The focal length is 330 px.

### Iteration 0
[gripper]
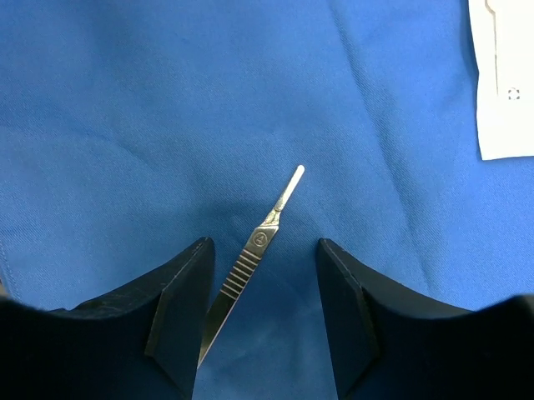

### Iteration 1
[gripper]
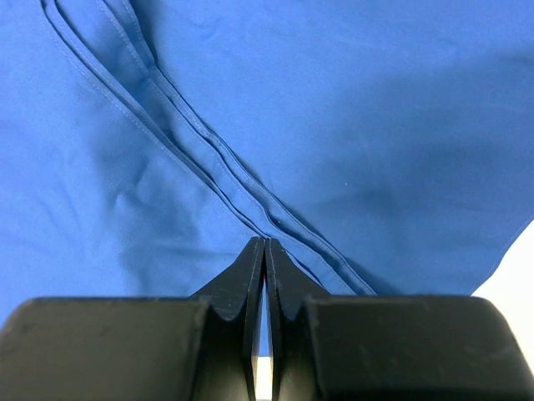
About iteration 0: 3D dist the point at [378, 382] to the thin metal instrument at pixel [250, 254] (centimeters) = 8.6
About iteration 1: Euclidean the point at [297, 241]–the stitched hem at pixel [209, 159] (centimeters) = 7.3
